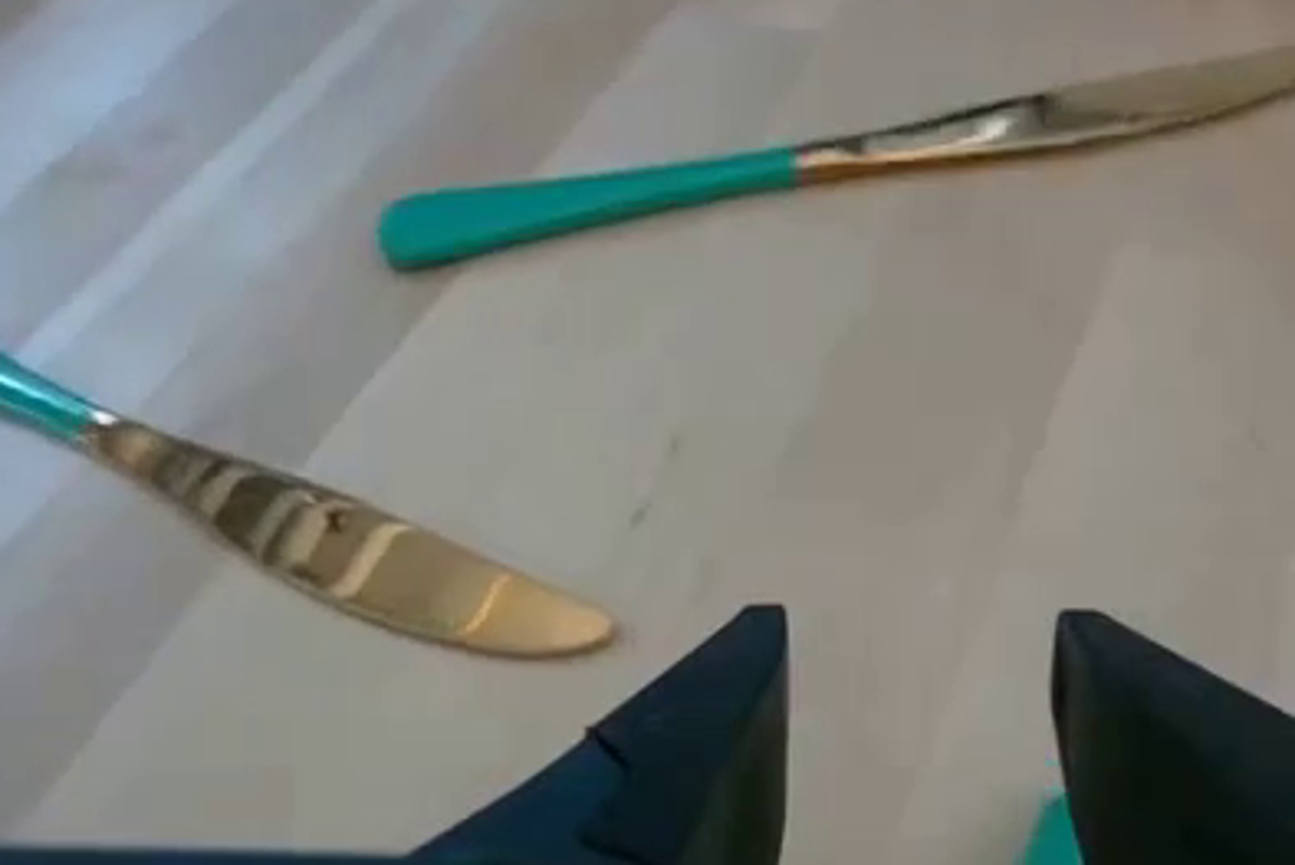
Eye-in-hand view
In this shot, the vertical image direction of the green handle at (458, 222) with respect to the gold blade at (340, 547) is up.
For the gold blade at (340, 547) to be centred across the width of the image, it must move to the right.
